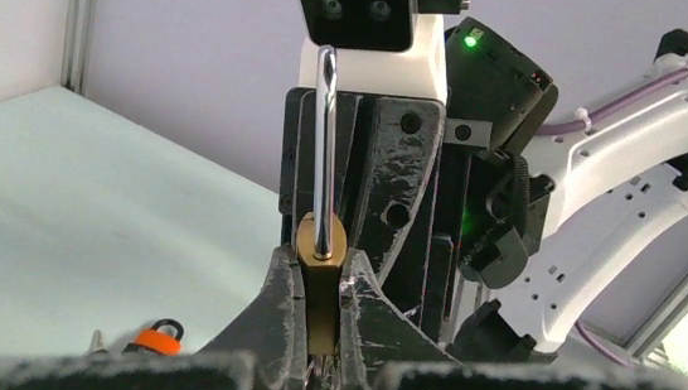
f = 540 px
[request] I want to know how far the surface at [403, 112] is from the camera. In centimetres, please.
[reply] 19.0 centimetres.
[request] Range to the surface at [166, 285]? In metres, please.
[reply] 0.613 metres.
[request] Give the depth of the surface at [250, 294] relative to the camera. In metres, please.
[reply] 0.648 metres.
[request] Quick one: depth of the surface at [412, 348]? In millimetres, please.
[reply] 83 millimetres.
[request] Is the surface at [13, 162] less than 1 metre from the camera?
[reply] Yes.
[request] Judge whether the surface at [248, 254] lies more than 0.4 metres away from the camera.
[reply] Yes.
